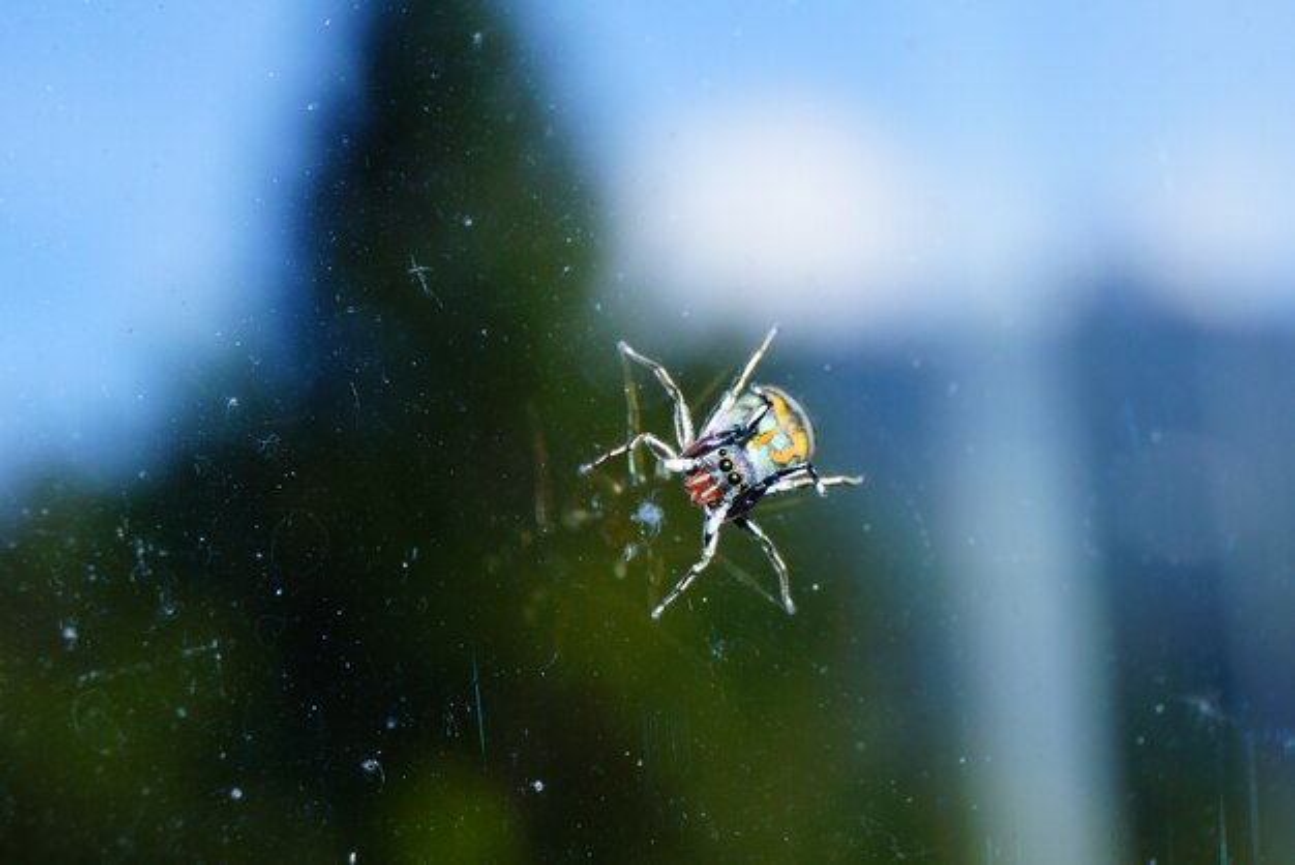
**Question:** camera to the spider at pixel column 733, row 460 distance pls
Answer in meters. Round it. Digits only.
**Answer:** 0.06

